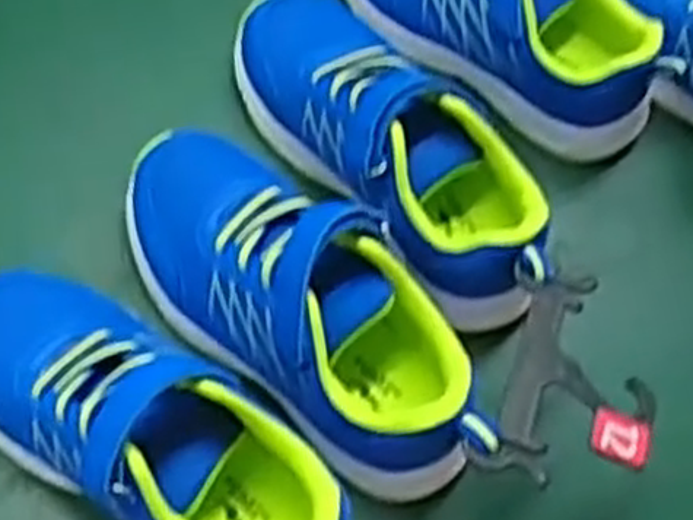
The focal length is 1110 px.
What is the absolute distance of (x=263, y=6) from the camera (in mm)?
571

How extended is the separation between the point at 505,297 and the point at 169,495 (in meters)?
0.175

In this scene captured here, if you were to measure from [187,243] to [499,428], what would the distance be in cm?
16.1

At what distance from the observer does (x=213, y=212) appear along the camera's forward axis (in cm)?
50.6

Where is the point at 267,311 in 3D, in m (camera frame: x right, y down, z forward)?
(-0.034, 0.022, 0.480)

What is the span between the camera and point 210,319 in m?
0.501

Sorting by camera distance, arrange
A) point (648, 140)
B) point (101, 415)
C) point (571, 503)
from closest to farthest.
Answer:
point (101, 415) < point (571, 503) < point (648, 140)

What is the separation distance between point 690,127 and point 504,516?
0.783 feet

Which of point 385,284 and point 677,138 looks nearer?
point 385,284

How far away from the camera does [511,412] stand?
461mm

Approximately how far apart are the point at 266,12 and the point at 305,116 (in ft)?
0.220

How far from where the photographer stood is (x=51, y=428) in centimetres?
45.1

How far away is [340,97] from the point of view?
0.525 meters

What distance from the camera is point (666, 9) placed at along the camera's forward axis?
605mm

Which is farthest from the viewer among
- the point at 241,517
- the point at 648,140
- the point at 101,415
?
the point at 648,140

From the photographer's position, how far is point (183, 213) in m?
0.506

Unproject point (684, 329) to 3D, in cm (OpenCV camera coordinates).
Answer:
(17.2, 3.5, 58.0)

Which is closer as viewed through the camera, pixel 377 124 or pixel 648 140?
pixel 377 124

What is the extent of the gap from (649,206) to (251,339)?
24.0 cm

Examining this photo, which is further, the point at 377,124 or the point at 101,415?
the point at 377,124

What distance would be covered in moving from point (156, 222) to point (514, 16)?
0.681 feet

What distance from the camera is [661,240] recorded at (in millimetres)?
591

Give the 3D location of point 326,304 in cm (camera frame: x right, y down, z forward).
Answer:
(-0.9, 1.9, 48.9)
